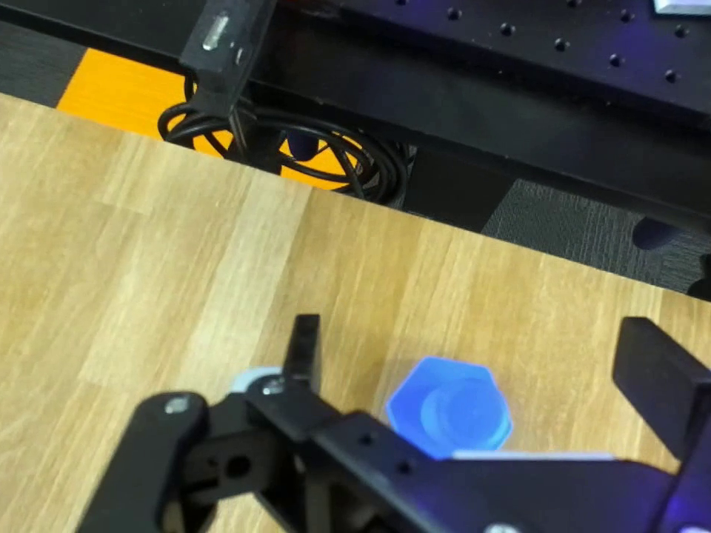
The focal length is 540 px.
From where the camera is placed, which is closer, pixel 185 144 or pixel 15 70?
pixel 185 144

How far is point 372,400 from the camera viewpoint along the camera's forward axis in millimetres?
228

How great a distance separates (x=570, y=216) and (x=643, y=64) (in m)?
0.911

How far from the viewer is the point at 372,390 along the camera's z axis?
0.751 ft

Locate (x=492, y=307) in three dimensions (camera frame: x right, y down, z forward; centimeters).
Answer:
(6.1, 1.8, 23.8)

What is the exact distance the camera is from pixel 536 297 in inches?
9.40

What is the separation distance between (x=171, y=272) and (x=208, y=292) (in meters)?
0.019

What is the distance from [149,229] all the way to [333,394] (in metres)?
0.112

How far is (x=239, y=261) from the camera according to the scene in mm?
245

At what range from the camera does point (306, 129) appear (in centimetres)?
28.1

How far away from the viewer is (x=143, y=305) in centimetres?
24.0

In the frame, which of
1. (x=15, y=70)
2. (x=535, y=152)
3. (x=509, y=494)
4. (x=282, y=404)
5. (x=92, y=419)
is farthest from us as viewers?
(x=15, y=70)

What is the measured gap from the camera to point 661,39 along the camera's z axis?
250 millimetres

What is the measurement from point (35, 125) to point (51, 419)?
139mm

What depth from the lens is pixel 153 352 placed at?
0.769ft

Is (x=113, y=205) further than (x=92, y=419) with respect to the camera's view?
Yes

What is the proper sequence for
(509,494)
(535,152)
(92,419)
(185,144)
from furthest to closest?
(185,144) > (535,152) > (92,419) > (509,494)

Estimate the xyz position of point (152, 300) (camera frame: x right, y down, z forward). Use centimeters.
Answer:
(-8.9, 1.5, 24.1)

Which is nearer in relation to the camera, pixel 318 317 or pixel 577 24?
pixel 318 317

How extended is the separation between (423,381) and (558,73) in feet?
0.504

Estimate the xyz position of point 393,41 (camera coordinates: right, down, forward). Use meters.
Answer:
(0.018, -0.109, 0.262)

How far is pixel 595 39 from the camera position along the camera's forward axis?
0.250 meters

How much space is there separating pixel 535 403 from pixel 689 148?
0.140 meters
